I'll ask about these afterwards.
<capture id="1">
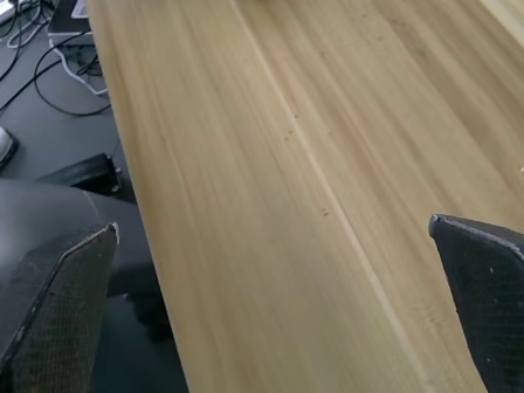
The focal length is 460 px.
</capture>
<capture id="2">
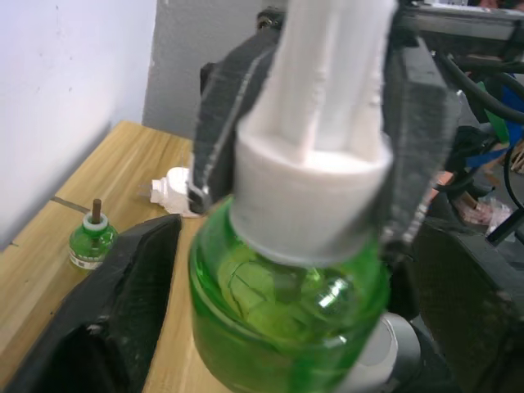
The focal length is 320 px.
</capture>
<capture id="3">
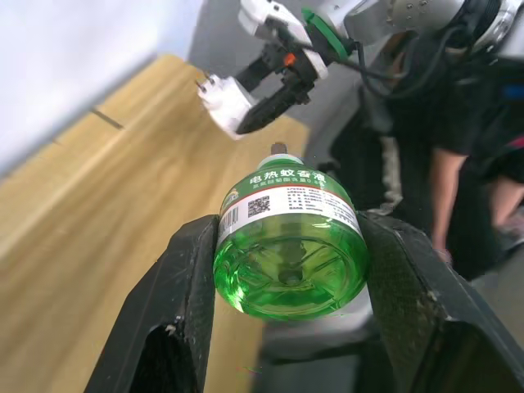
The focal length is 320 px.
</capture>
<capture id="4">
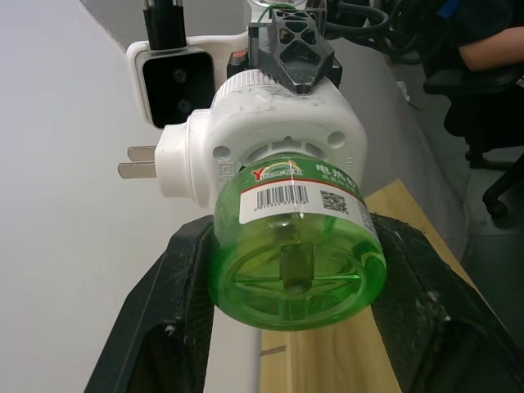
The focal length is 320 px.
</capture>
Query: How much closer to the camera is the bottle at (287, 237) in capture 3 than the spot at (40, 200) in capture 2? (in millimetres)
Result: 297 millimetres
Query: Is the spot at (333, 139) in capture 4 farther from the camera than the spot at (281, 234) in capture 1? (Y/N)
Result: N
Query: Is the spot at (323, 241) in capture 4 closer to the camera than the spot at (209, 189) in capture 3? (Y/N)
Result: Y
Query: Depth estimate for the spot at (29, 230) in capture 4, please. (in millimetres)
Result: 306 millimetres
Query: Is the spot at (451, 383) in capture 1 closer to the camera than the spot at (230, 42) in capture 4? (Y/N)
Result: N
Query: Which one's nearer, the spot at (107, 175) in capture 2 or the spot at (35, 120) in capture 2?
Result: the spot at (35, 120) in capture 2
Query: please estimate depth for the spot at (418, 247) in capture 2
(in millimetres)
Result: 85 millimetres
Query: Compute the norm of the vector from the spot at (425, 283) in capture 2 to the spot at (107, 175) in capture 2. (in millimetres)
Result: 440 millimetres
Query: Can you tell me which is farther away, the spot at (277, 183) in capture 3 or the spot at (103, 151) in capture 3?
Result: the spot at (103, 151) in capture 3
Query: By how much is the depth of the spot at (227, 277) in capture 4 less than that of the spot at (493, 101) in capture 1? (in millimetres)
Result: 182 millimetres
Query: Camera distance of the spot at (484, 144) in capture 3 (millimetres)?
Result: 820 millimetres
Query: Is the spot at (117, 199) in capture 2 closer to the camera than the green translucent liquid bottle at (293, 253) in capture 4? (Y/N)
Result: N
